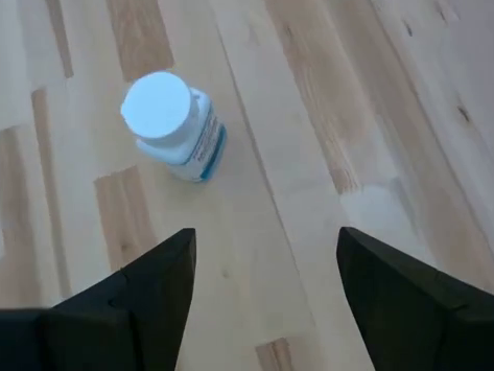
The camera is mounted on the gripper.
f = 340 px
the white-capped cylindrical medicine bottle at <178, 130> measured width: 4.8 cm
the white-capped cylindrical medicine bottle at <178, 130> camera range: 18.1 cm
